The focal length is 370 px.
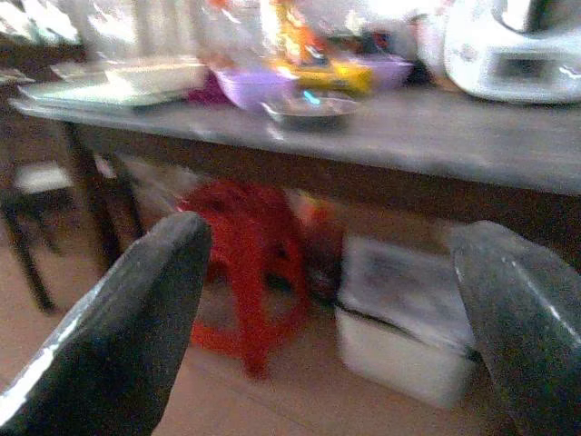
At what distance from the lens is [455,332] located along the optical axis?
794mm

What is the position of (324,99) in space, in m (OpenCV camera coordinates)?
(0.061, -0.201, 0.658)

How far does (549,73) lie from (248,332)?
2.783 feet

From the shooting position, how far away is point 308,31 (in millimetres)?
954

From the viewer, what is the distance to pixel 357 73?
784mm

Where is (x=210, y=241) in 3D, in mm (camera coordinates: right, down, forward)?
(-22, 8, 102)

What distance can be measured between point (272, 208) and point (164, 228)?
0.822 meters

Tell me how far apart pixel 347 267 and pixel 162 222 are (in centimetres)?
95.2

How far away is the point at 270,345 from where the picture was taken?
3.409ft

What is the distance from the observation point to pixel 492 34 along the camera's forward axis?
0.726 m

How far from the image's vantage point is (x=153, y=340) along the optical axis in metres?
0.068

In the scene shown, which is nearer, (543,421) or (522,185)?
(543,421)

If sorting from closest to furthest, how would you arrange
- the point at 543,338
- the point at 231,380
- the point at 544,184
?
the point at 543,338 → the point at 544,184 → the point at 231,380

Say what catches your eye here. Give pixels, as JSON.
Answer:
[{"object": "steel bowl", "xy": [309, 109]}]

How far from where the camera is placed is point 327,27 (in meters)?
0.981

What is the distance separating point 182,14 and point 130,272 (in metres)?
1.425

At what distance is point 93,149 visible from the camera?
2.686 feet

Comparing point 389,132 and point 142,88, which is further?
point 142,88
